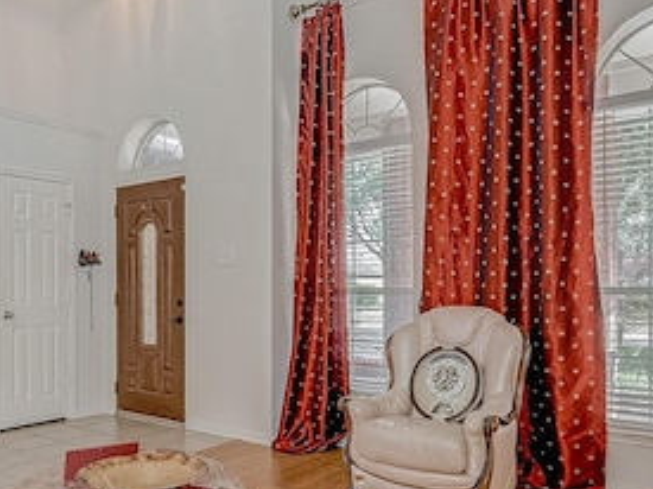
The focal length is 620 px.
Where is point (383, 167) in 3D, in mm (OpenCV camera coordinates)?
(375, -521, 4457)

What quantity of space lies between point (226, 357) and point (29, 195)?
2.12 meters

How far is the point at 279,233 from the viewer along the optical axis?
4555 millimetres

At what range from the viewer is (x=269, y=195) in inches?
179

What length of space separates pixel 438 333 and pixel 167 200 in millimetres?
2686

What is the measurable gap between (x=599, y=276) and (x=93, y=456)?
2.80 metres

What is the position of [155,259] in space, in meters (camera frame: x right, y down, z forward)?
(-1.49, 0.15, 5.27)

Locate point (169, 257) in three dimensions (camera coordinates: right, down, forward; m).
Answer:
(-1.34, 0.13, 5.17)

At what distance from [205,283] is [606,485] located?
9.98 ft

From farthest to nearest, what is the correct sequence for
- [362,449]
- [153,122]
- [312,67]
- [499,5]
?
[153,122] → [312,67] → [499,5] → [362,449]

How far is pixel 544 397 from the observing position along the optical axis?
139 inches

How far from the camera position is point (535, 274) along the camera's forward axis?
11.8 feet

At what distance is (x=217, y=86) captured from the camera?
4.87 m

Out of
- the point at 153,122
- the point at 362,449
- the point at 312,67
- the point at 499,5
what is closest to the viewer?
the point at 362,449

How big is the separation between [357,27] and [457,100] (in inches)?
42.1

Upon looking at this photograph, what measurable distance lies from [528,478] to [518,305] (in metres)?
0.98

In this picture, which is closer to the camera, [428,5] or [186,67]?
[428,5]

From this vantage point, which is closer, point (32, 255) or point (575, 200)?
point (575, 200)

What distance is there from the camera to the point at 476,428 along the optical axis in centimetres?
290

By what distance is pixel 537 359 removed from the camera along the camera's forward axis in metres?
3.57

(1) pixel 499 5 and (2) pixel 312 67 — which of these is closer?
(1) pixel 499 5

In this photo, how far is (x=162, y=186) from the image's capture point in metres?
5.22

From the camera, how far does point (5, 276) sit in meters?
4.79
